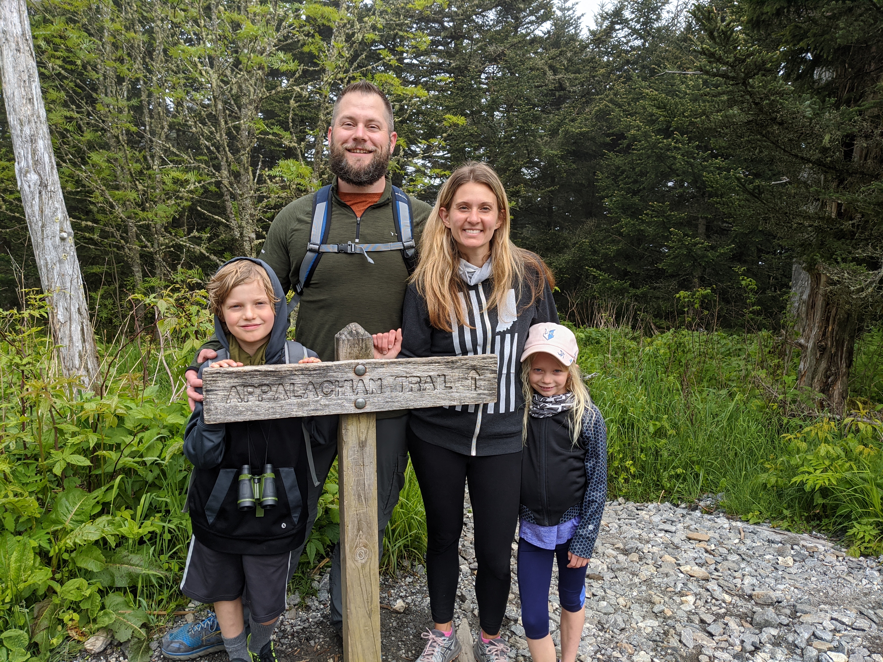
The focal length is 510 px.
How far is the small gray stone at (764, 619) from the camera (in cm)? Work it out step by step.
Edges: (752, 619), (778, 619)
Real size ≈ 14.1 cm
Apparent size = 778 − 752 = 26 px
Depth = focal length × real size / apparent size = 510 × 14.1 / 26 = 276.6 cm
